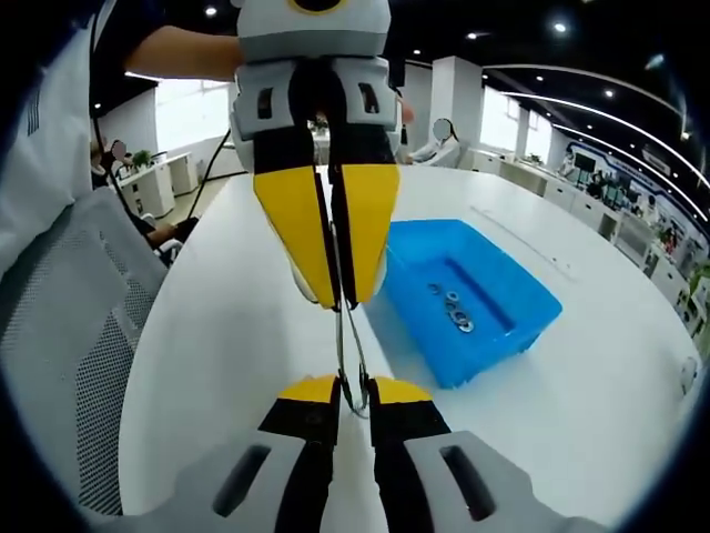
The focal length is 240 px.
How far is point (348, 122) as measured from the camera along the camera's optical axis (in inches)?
3.14

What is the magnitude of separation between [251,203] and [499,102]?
5849 millimetres

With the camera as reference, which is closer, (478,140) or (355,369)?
(355,369)

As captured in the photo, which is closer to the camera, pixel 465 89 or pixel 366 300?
pixel 366 300

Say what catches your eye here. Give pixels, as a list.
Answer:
- tweezers (345,332)

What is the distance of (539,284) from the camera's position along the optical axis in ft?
0.53

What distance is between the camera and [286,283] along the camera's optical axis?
23.5cm

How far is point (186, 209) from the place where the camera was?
8.325 feet

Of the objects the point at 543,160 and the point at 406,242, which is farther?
the point at 543,160

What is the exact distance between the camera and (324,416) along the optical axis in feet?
0.23

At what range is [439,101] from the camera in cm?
324.5

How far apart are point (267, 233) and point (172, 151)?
16.119 ft

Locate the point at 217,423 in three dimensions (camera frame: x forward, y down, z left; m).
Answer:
(0.111, 0.101, 0.092)

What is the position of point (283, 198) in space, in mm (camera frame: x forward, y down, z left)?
(70, -24, 24)

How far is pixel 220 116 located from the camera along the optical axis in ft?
10.06

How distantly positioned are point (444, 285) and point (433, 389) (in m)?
0.12

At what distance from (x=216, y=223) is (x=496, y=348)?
43.0 centimetres

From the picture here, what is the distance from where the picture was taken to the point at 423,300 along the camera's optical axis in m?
0.16
